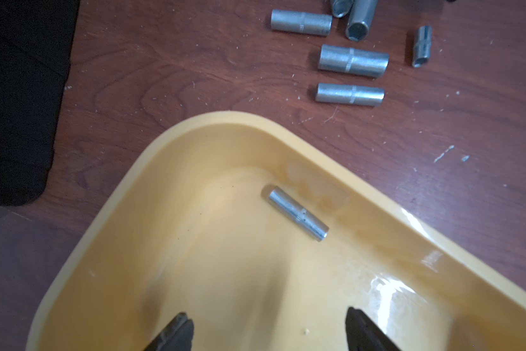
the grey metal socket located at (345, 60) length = 4.8 cm
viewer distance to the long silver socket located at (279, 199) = 14.9 cm
